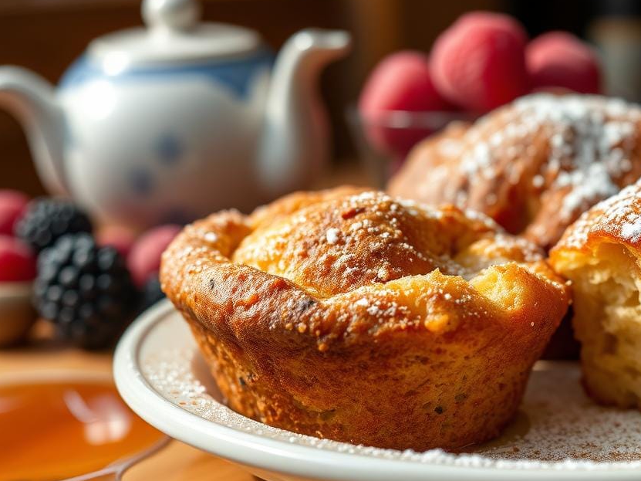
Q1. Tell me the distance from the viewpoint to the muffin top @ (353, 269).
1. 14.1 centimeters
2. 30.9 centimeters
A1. 2. 30.9 centimeters

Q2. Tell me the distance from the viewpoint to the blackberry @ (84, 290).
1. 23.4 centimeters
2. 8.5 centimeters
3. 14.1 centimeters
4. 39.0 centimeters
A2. 4. 39.0 centimeters

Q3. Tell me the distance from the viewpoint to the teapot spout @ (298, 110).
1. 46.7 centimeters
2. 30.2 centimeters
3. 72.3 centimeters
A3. 1. 46.7 centimeters

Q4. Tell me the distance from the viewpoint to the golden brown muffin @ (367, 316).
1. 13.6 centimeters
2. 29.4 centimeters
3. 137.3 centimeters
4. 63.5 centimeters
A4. 2. 29.4 centimeters

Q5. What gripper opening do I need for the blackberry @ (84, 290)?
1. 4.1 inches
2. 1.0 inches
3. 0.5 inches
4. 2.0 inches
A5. 2. 1.0 inches

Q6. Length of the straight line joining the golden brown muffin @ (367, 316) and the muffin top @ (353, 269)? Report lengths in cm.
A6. 1.8 centimeters

